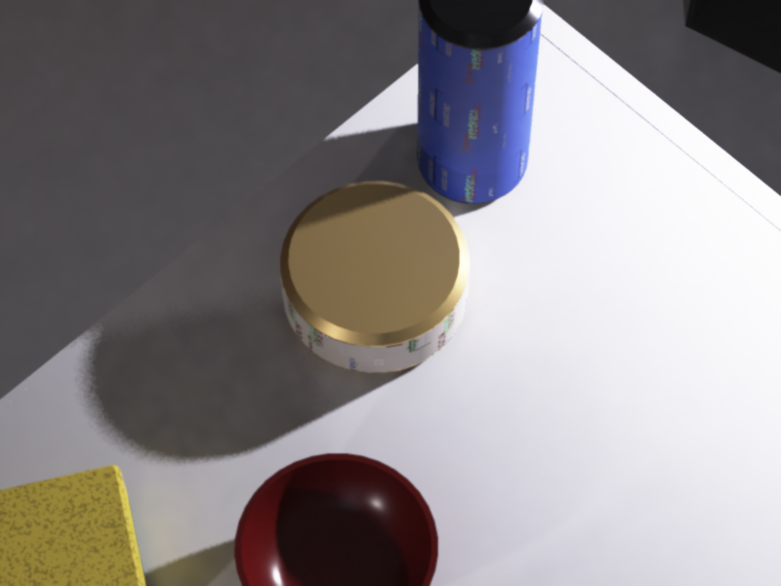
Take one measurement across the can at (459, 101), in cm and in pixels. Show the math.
Real size ≈ 5.1 cm
Edges: (418, 101), (533, 102)
Size in pixels = sqrt((533 - 418)^2 + (102 - 101)^2) = 115 px
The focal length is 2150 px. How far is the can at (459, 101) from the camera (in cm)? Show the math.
Distance = focal length * real size / size in pixels = 2150 * 5.1 / 115 = 95.3 cm
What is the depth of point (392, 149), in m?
1.03
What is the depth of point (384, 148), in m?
1.03
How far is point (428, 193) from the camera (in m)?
1.02
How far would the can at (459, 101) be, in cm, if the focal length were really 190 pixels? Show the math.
Distance = focal length * real size / size in pixels = 190 * 5.1 / 115 = 8.4 cm
